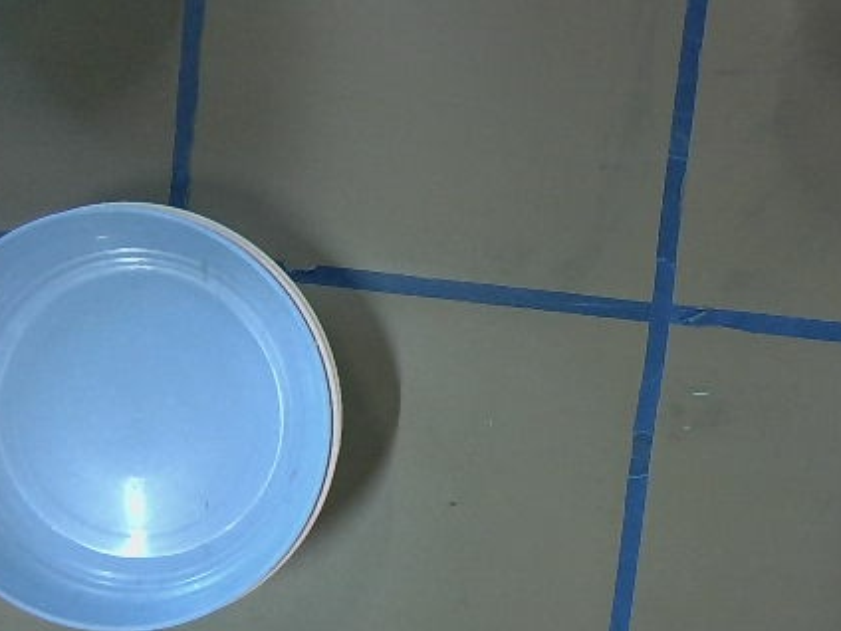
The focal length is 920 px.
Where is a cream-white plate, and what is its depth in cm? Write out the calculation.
Pixel: (328, 423)
Endpoints: (26, 225), (218, 610)
Size in the image = sqrt((218 - 26)^2 + (610 - 225)^2) = 430 px
Actual size ≈ 20.7 cm
Distance from the camera = focal length * actual size / size in the image = 920 * 20.7 / 430 = 44.3 cm
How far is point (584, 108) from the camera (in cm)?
45.7
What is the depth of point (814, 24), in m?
0.452
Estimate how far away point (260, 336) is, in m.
0.460
